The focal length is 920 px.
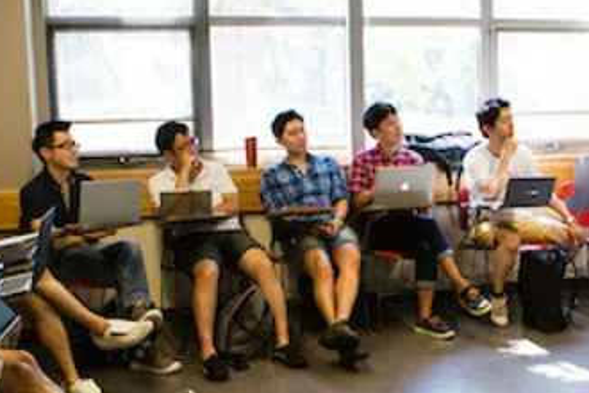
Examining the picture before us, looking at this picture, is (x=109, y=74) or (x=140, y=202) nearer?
(x=140, y=202)

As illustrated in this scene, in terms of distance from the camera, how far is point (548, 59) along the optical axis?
256 inches

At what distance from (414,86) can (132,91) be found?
1.85 metres

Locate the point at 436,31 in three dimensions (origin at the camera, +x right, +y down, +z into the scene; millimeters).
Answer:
(985, -1150, 6368)

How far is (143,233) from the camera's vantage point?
5930mm

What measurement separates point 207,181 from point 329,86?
1179 millimetres

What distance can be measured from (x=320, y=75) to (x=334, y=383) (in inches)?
92.7

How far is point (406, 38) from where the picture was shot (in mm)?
6335

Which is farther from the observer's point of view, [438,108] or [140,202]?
[438,108]

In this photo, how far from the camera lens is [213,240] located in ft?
17.7

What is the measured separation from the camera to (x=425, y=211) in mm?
5924

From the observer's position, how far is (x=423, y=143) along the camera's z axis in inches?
238

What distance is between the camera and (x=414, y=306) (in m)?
6.10

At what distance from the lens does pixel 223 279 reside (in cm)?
570

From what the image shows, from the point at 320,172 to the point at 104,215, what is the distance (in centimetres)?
132

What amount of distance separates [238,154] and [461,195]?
1.50m

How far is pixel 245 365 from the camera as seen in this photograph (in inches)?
197

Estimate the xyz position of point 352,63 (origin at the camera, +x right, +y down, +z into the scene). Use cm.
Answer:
(39, -89, 620)

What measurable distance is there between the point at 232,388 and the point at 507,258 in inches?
76.3

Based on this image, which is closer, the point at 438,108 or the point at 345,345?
the point at 345,345

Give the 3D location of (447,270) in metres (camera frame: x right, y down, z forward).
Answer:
(0.94, 0.46, 5.64)
